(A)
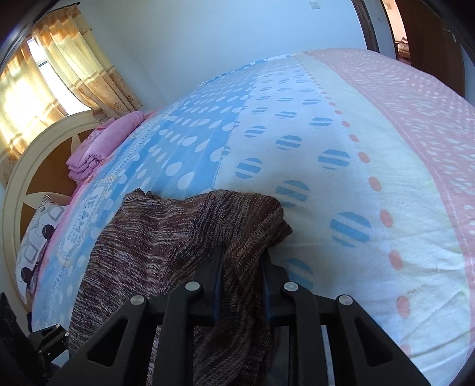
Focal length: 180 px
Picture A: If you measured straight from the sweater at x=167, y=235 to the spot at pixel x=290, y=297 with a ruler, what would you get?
4.2 inches
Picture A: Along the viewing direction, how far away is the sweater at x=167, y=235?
5.4 inches
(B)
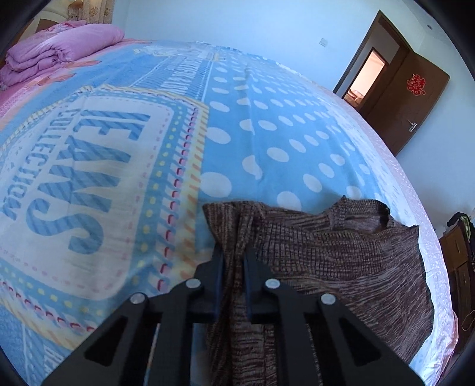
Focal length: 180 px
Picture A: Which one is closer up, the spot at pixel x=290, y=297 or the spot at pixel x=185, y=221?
the spot at pixel x=290, y=297
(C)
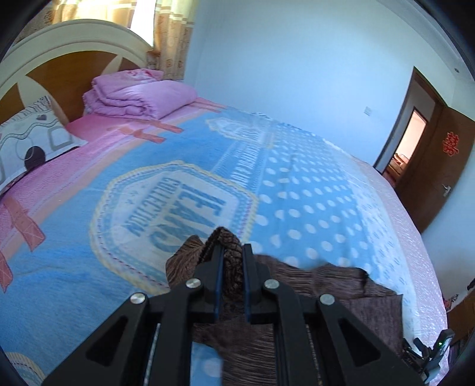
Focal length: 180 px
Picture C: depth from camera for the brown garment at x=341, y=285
11.2 inches
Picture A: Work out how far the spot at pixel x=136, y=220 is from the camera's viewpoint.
6.3 inches
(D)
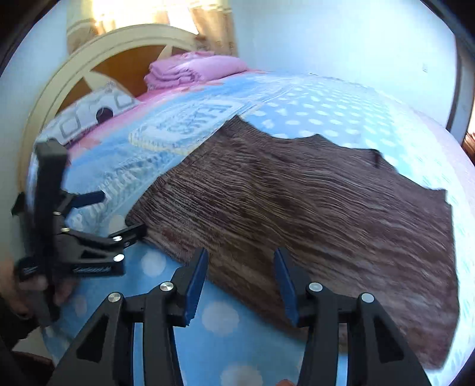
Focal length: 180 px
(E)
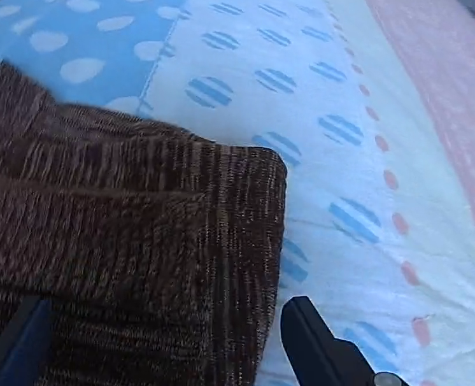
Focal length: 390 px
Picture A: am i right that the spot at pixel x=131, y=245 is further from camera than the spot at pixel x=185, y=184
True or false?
false
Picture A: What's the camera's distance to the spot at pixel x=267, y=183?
6.5 inches
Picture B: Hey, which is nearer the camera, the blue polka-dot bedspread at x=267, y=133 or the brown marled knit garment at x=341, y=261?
the brown marled knit garment
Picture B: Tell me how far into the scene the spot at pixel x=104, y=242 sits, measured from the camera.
3.9 inches
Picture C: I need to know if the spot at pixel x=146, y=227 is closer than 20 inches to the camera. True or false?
true
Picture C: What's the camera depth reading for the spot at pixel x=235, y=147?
23.7 inches
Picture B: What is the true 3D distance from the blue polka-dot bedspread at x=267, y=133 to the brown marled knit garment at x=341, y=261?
7.6 inches
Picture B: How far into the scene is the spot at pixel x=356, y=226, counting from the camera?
7.3 inches
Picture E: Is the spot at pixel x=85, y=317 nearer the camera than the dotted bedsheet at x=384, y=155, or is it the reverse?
the spot at pixel x=85, y=317
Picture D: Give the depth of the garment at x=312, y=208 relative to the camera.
7.1 inches
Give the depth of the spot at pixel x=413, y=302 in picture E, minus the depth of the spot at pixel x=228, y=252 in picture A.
2.8 inches
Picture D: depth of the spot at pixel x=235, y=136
10.7 inches
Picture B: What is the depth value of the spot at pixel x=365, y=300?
5.0 inches
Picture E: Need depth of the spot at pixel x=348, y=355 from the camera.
3.4 inches
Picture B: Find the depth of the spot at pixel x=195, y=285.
2.9 inches
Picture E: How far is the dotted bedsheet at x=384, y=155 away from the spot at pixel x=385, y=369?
5.5 inches
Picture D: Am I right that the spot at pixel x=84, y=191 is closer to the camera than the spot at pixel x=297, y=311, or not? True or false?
false
